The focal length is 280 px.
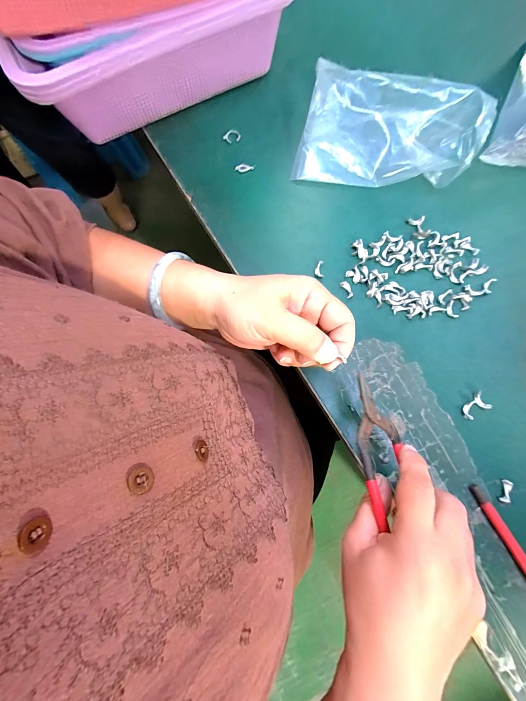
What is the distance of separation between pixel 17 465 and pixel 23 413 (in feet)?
0.070

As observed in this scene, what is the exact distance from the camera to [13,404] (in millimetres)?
119

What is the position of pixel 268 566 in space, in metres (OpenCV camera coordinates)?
(0.003, 0.128, 0.164)

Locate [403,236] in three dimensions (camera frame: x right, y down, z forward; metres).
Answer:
(0.154, -0.125, 0.302)

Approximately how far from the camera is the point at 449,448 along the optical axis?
0.253 m

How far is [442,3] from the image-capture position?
0.387 meters

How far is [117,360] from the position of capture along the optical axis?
0.156 meters

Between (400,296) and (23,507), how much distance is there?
0.318 meters

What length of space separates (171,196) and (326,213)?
3.599 ft

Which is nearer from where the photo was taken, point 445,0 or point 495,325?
point 495,325

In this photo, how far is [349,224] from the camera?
0.307 metres

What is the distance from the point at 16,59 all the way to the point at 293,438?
46.7cm

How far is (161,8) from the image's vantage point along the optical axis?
0.843ft

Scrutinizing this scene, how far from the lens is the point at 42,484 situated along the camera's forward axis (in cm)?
12.1

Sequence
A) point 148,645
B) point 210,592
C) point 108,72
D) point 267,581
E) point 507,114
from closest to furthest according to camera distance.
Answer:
point 148,645 → point 210,592 → point 267,581 → point 108,72 → point 507,114

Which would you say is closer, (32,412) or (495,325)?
(32,412)

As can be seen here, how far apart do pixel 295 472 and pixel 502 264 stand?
31.4 cm

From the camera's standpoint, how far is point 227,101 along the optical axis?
35.8 centimetres

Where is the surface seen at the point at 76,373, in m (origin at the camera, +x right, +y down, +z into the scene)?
(-0.094, 0.012, 0.139)

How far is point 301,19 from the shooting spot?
37.9 centimetres

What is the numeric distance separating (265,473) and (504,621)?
23.5 centimetres

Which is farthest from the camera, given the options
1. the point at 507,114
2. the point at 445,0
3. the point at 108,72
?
the point at 445,0

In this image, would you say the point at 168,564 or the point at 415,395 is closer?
the point at 168,564
